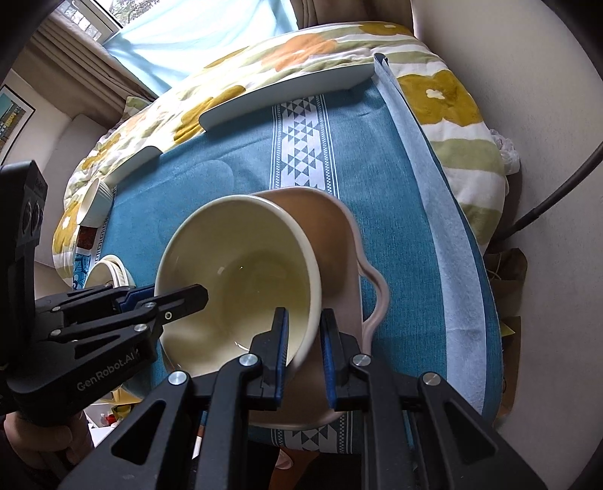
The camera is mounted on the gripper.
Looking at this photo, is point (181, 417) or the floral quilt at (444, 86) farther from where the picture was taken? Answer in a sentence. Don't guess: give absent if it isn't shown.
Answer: Checking point (181, 417) against the floral quilt at (444, 86), the farther from the camera turns out to be the floral quilt at (444, 86).
